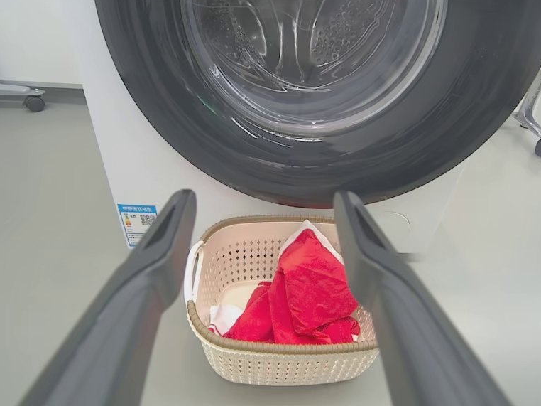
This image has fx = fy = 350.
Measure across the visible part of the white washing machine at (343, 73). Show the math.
Actual size: about 52.5 cm
Endpoints: (80, 73), (535, 73)
Apparent size = 535 - 80 = 455 px
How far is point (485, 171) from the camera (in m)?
1.01
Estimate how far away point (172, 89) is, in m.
0.44
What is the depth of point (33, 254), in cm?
66.4
